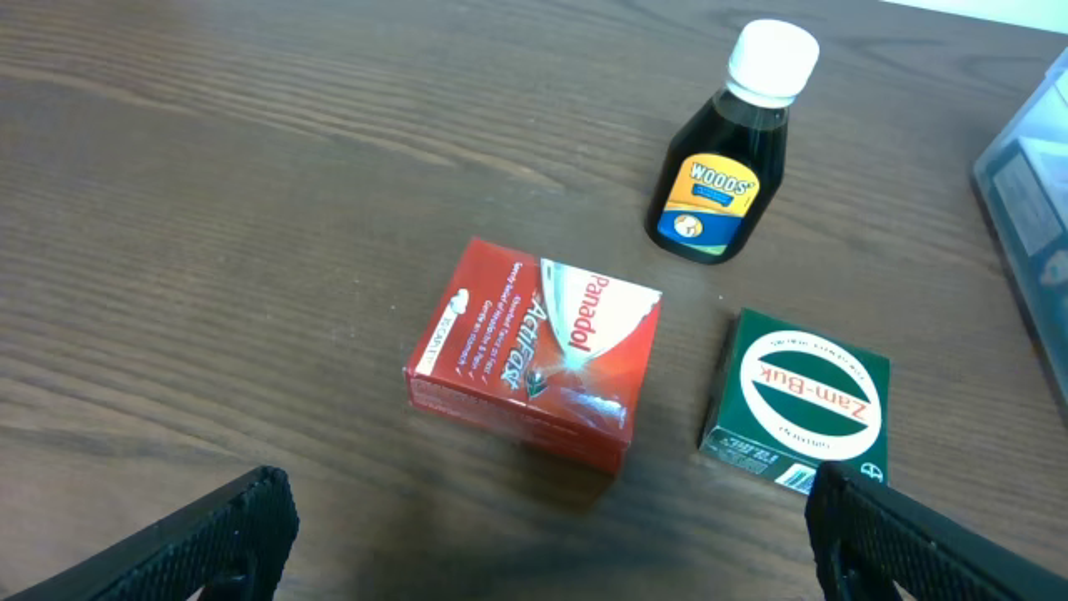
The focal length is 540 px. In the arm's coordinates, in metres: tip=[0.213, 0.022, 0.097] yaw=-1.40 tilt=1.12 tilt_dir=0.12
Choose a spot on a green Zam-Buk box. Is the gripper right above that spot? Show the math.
Green Zam-Buk box: at (798, 414)
Spot straight below the gripper: (499, 599)
Gap right in the image ≈ 0.111 m
Gap up in the image ≈ 0.061 m
Image right, in the arm's axes = (cos(yaw), sin(yaw)) = (cos(-1.40), sin(-1.40)) = (0.170, -0.985)
Image up, in the arm's axes = (-sin(yaw), cos(yaw)) = (0.985, 0.170)
Move = gap right · image right + gap up · image up = 0.111 · (0.170, -0.985) + 0.061 · (0.985, 0.170) = (0.079, -0.099) m
Target = tip + move = (0.213, 0.022) + (0.079, -0.099) = (0.292, -0.077) m
Distance to move = √(0.079² + (-0.099)²) = 0.127 m
Lined up (within 0.02 m)? 0.127 ≥ 0.02, so no
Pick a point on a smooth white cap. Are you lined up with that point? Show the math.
Smooth white cap: at (776, 49)
Spot straight below the gripper: (499, 599)
Gap right in the image ≈ 0.091 m
Gap up in the image ≈ 0.168 m
Image right, in the arm's axes = (cos(yaw), sin(yaw)) = (cos(-1.40), sin(-1.40)) = (0.170, -0.985)
Image up, in the arm's axes = (-sin(yaw), cos(yaw)) = (0.985, 0.170)
Move = gap right · image right + gap up · image up = 0.091 · (0.170, -0.985) + 0.168 · (0.985, 0.170) = (0.181, -0.061) m
Target = tip + move = (0.213, 0.022) + (0.181, -0.061) = (0.394, -0.039) m
Distance to move = √(0.181² + (-0.061)²) = 0.191 m
Lined up (within 0.02 m)? 0.191 ≥ 0.02, so no
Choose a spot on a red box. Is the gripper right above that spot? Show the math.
Red box: at (528, 361)
Spot straight below the gripper: (499, 599)
Gap right in the image ≈ 0.006 m
Gap up in the image ≈ 0.076 m
Image right, in the arm's axes = (cos(yaw), sin(yaw)) = (cos(-1.40), sin(-1.40)) = (0.170, -0.985)
Image up, in the arm's axes = (-sin(yaw), cos(yaw)) = (0.985, 0.170)
Move = gap right · image right + gap up · image up = 0.006 · (0.170, -0.985) + 0.076 · (0.985, 0.170) = (0.076, 0.007) m
Target = tip + move = (0.213, 0.022) + (0.076, 0.007) = (0.289, 0.029) m
Distance to move = √(0.076² + 0.007²) = 0.076 m
Lined up (within 0.02 m)? 0.076 ≥ 0.02, so no
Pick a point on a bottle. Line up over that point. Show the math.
Bottle: at (721, 174)
Spot straight below the gripper: (499, 599)
Gap right in the image ≈ 0.087 m
Gap up in the image ≈ 0.158 m
Image right, in the arm's axes = (cos(yaw), sin(yaw)) = (cos(-1.40), sin(-1.40)) = (0.170, -0.985)
Image up, in the arm's axes = (-sin(yaw), cos(yaw)) = (0.985, 0.170)
Move = gap right · image right + gap up · image up = 0.087 · (0.170, -0.985) + 0.158 · (0.985, 0.170) = (0.170, -0.059) m
Target = tip + move = (0.213, 0.022) + (0.170, -0.059) = (0.383, -0.037) m
Distance to move = √(0.170² + (-0.059)²) = 0.180 m
Already lined up (within 0.02 m)? 0.180 ≥ 0.02, so no
